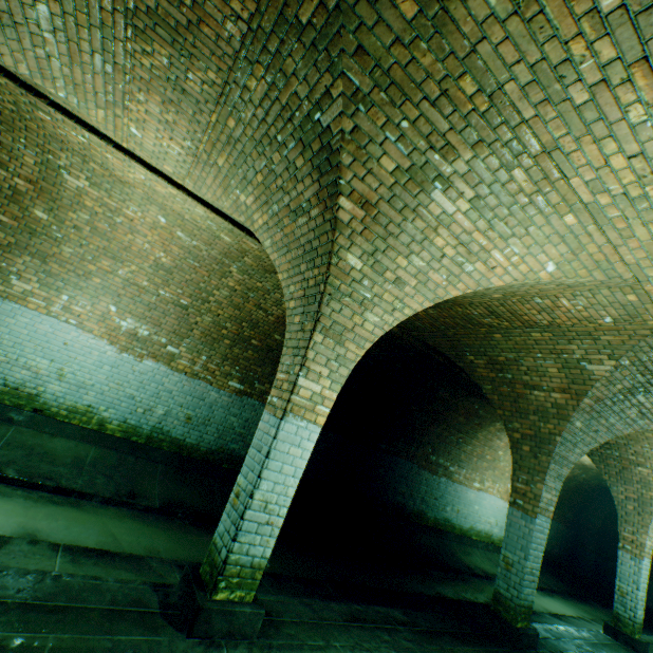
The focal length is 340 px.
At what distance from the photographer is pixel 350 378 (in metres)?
9.37

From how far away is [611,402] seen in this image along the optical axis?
533cm

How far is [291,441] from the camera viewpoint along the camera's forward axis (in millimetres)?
3328

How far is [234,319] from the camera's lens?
7.75 meters

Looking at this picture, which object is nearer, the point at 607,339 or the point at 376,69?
the point at 376,69

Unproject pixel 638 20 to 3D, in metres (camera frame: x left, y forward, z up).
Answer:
(-1.56, 1.68, 1.53)

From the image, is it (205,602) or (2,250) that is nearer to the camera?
(205,602)

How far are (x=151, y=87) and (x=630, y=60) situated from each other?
3.97 meters

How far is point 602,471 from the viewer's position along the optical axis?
872 cm

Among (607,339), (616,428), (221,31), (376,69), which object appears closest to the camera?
(376,69)

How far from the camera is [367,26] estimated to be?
2147 millimetres

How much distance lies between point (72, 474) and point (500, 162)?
7.35 m

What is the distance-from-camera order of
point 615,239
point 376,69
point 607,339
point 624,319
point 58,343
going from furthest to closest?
point 58,343 > point 607,339 > point 624,319 > point 615,239 > point 376,69

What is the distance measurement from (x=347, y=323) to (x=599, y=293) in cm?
293

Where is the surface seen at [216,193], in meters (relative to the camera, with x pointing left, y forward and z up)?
(1.55, 4.73, 1.86)

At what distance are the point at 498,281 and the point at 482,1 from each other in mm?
2454

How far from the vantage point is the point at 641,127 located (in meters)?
2.09

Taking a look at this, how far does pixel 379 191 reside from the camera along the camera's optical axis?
116 inches

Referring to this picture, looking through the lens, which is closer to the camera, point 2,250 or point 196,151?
point 196,151

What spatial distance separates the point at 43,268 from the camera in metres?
6.23

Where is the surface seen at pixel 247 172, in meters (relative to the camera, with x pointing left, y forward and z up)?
(0.91, 3.90, 1.78)

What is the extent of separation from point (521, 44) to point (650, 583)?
70.4 feet

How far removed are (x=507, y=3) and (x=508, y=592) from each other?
23.7ft
